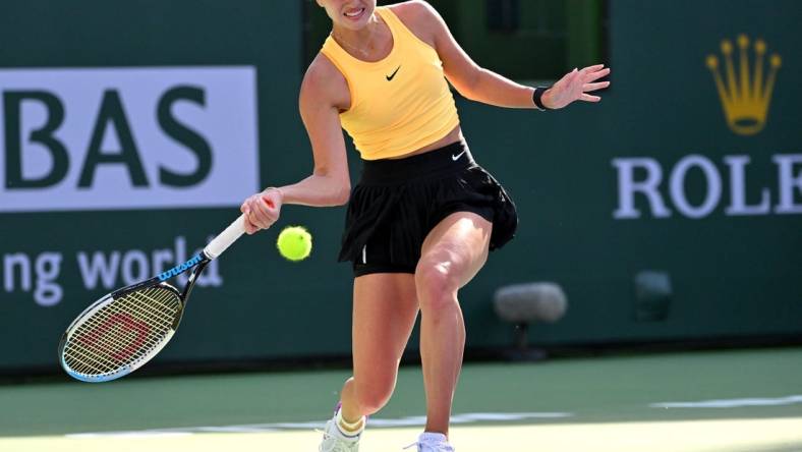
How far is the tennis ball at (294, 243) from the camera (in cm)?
839.8
